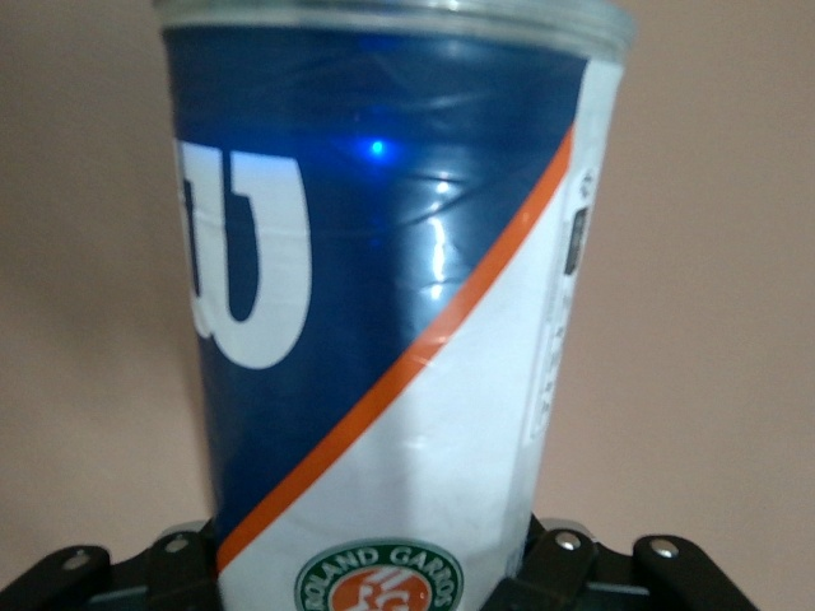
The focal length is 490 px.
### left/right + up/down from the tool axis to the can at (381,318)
right 5 mm, up 67 mm

